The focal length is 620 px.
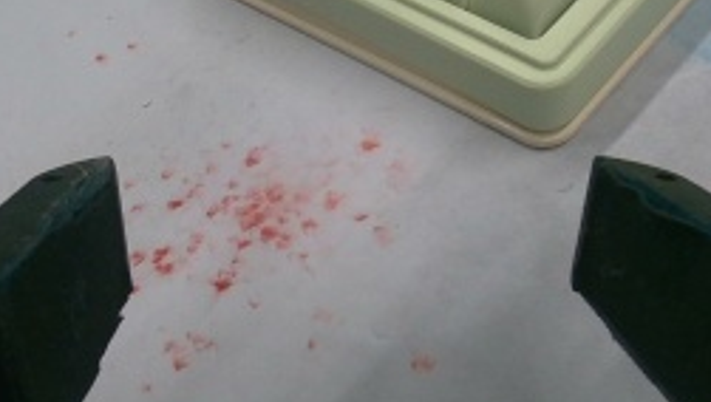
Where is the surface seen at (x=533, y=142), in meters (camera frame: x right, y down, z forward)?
(0.040, -0.013, 0.142)

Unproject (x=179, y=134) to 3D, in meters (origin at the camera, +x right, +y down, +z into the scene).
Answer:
(-0.051, -0.019, 0.178)

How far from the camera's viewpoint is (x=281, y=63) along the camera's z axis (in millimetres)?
182

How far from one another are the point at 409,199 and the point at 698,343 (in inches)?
2.99

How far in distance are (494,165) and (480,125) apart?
0.040 ft

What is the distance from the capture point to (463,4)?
14.1 cm

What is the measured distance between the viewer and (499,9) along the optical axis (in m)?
0.135

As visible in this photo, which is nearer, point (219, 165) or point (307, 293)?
point (307, 293)

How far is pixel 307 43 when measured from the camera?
0.184 metres

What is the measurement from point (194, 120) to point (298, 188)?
0.045 metres

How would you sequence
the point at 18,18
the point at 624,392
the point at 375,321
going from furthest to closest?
the point at 18,18 > the point at 375,321 > the point at 624,392

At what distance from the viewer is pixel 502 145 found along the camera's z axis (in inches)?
5.76

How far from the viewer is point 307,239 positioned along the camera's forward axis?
147mm

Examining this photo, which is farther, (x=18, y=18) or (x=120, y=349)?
(x=18, y=18)

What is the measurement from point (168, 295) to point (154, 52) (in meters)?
0.092

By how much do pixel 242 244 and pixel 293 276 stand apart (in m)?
0.017

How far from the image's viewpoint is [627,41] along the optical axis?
0.454 feet

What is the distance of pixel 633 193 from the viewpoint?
8.9cm

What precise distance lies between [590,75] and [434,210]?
0.043 metres

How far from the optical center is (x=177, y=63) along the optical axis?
196 mm

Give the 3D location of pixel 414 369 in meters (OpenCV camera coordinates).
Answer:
(0.012, 0.034, 0.124)

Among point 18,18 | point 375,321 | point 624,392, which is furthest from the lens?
point 18,18
